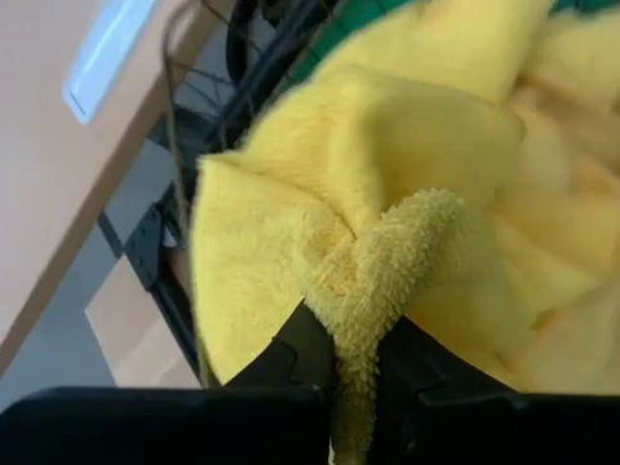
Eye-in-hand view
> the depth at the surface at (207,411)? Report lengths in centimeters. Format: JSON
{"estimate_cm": 3.4}
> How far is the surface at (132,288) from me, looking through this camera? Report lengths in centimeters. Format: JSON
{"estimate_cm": 41.5}
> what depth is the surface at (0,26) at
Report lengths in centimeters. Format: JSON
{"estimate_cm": 65.8}
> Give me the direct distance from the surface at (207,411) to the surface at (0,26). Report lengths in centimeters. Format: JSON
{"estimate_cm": 87.3}
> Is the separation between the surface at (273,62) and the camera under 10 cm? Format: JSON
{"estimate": false}
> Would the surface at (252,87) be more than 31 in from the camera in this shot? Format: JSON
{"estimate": false}
